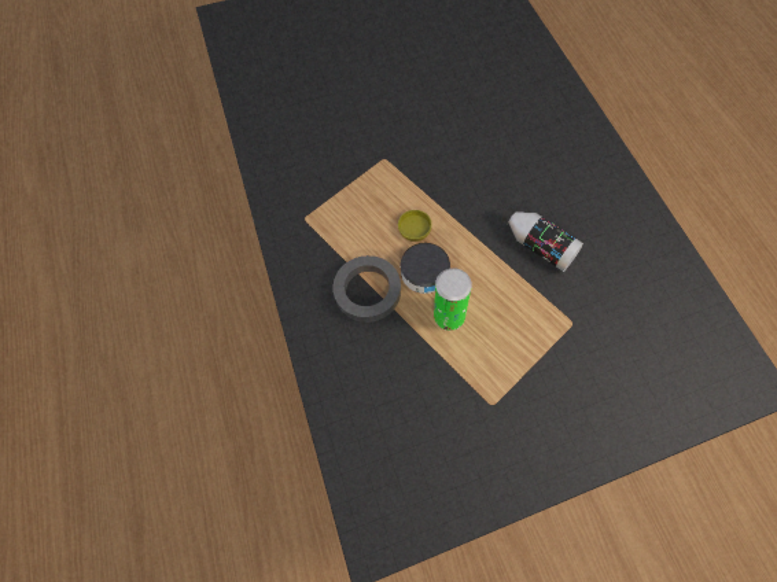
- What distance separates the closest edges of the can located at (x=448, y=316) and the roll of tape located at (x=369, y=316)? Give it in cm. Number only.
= 6.3
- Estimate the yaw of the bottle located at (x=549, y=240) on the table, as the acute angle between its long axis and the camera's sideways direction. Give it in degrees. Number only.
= 41
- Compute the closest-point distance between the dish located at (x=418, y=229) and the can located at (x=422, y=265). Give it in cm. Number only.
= 1.7
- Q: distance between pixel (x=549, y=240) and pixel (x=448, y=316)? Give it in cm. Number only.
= 22.6
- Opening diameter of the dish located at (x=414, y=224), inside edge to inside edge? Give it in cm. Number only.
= 5.7
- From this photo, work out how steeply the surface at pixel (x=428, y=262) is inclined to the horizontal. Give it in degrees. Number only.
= 0
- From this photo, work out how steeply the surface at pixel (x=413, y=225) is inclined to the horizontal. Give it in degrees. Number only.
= 0
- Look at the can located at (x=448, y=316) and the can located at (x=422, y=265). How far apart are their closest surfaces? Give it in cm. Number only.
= 2.3
